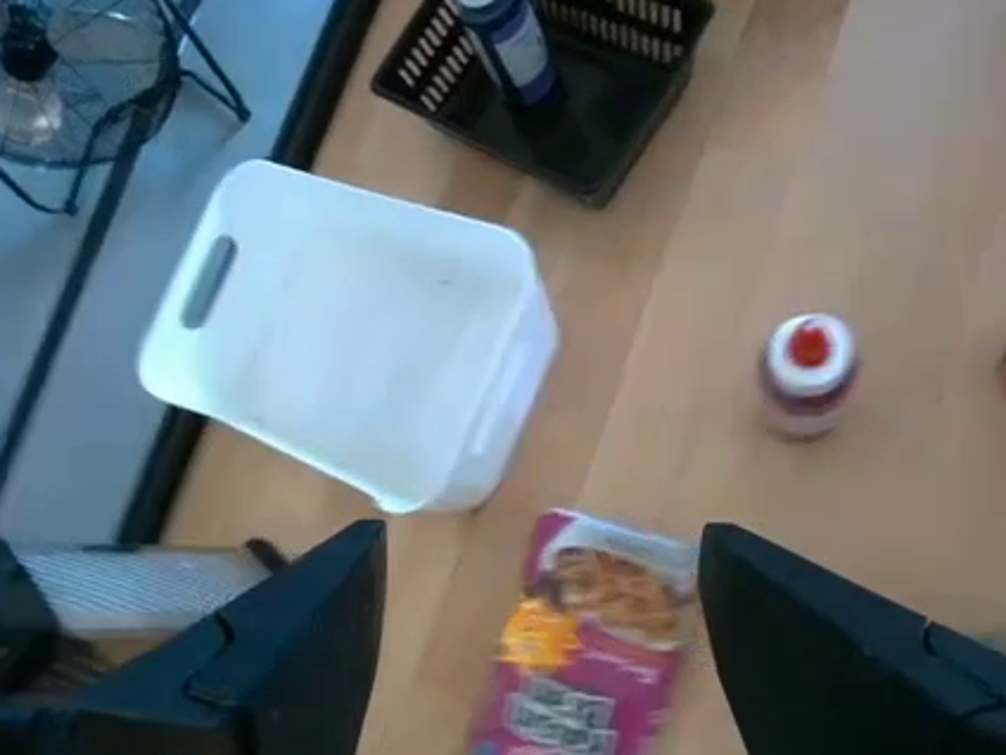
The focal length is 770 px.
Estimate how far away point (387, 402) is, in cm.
44.0
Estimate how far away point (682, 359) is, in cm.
39.0
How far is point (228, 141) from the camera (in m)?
1.70
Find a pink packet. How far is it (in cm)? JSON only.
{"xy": [580, 670], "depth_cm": 33.5}
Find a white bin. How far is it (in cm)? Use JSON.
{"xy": [349, 364], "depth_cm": 45.4}
